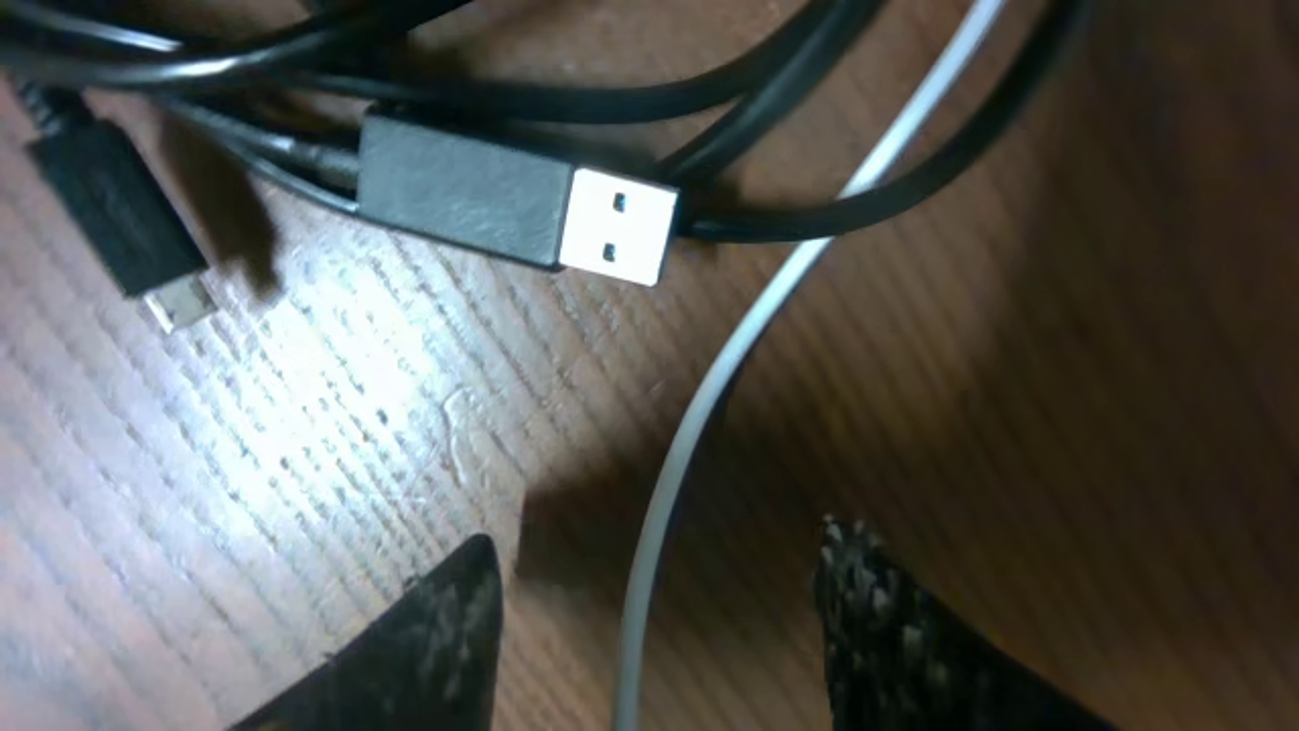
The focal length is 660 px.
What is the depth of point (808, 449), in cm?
9.9
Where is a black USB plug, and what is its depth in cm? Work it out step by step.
Position in the image: (542, 212)
Opposite edges: (360, 163), (667, 243)
Span in pixels = sqrt((667 - 360)^2 + (243 - 163)^2) = 317 px
Actual span ≈ 4.0 cm
Depth = focal length * actual span / span in pixels = 660 * 4.0 / 317 = 8.3 cm
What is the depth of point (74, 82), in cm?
8.1
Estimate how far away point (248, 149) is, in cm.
9.0
